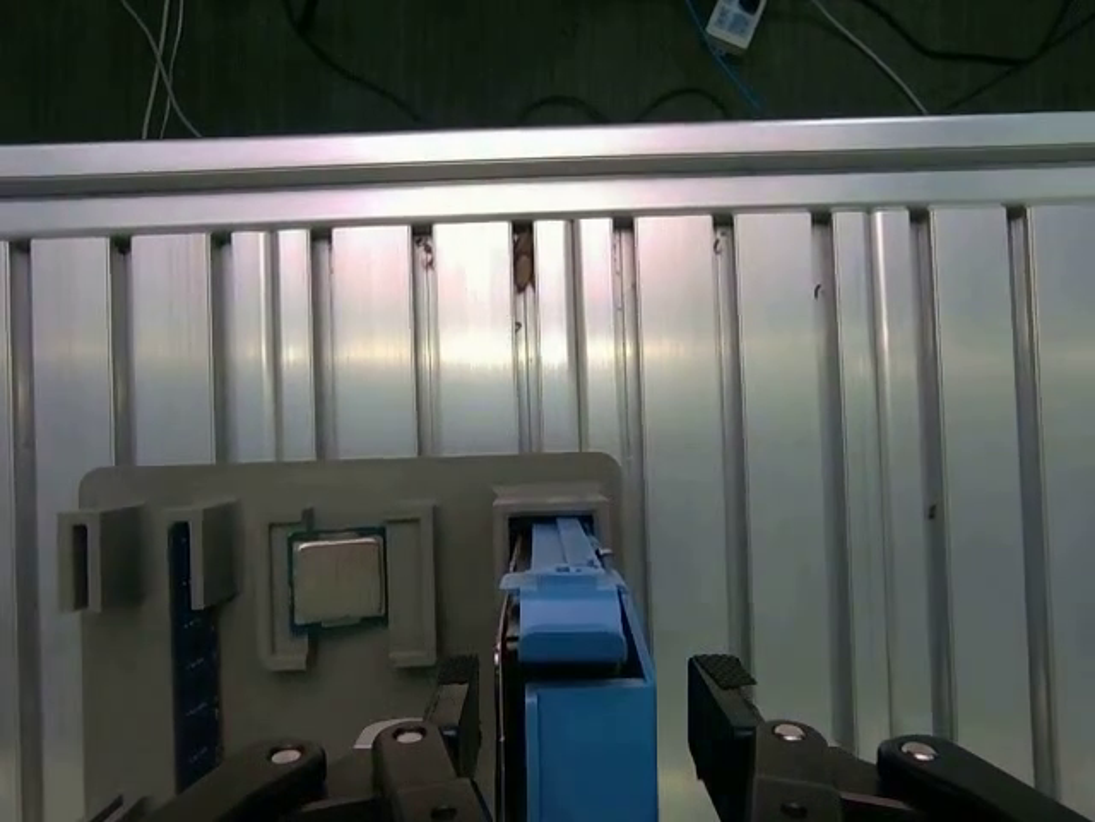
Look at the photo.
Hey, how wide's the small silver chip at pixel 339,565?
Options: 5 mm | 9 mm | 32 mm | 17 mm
32 mm
